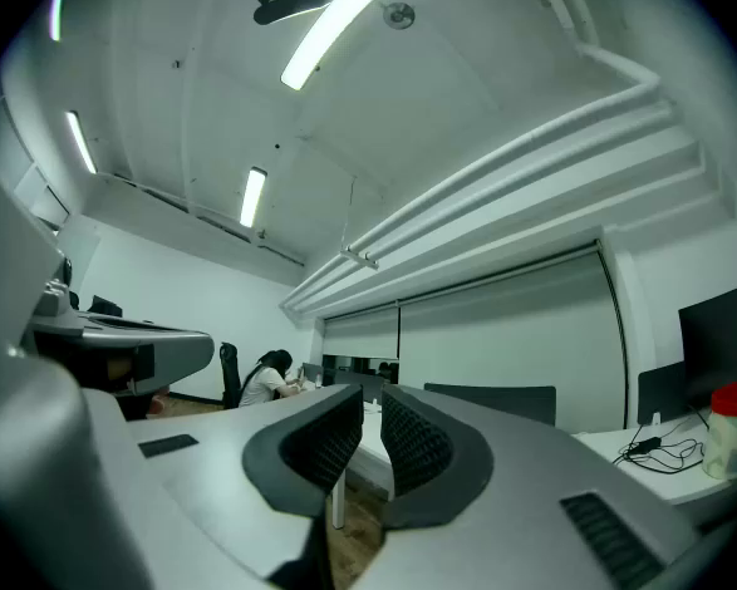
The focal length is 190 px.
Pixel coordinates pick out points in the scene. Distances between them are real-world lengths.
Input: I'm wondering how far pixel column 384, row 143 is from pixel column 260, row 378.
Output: approx 9.1 feet
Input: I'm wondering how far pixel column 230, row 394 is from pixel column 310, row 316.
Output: approx 7.5 feet
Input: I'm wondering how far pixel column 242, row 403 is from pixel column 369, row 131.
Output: approx 10.0 feet
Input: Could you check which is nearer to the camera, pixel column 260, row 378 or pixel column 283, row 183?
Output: Closer: pixel column 260, row 378
